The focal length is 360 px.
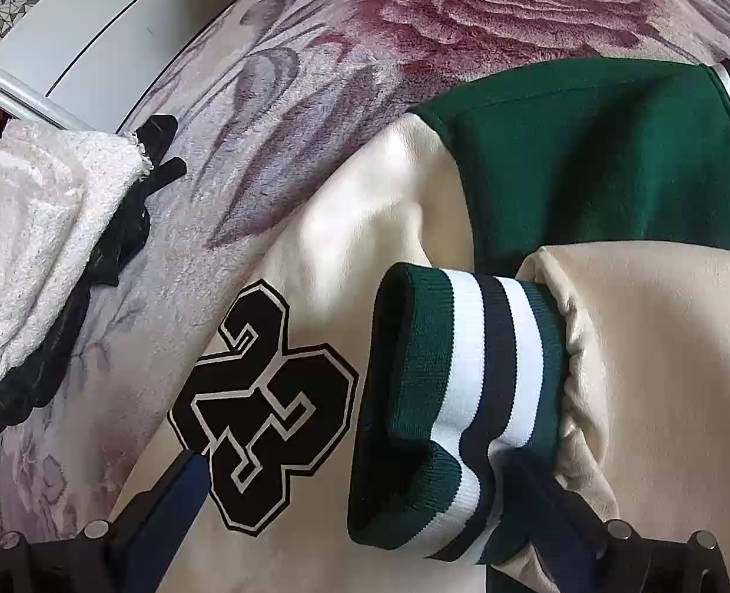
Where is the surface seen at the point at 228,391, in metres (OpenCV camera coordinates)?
(-0.073, 0.050, 0.182)

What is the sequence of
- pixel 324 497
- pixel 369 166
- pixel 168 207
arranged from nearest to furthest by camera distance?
pixel 324 497 < pixel 369 166 < pixel 168 207

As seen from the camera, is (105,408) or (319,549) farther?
(105,408)

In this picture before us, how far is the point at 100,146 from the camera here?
0.926ft

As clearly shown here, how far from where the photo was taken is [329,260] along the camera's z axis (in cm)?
18.9

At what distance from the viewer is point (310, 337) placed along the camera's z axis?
17.5 cm

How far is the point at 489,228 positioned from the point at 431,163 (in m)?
0.056

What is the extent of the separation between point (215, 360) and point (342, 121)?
0.621ft

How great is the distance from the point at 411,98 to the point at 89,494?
0.422 m

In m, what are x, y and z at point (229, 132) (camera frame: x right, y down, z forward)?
(-0.129, -0.164, 0.315)

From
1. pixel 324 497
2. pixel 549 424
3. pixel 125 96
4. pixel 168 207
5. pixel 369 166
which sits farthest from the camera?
pixel 125 96

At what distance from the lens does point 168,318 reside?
0.800ft

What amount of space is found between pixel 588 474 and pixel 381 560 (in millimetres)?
86

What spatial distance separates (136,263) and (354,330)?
0.257 m

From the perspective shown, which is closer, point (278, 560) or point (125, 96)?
point (278, 560)

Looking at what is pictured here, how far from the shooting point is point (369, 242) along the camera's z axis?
184 mm

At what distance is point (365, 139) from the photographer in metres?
0.236

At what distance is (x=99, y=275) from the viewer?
12.14 inches

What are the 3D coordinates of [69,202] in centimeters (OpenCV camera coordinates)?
(-28.8, -10.6, 26.5)

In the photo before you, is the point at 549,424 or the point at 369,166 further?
the point at 369,166

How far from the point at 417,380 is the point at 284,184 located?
196 millimetres

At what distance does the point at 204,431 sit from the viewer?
179 millimetres

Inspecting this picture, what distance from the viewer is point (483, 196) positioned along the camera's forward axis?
0.542 ft
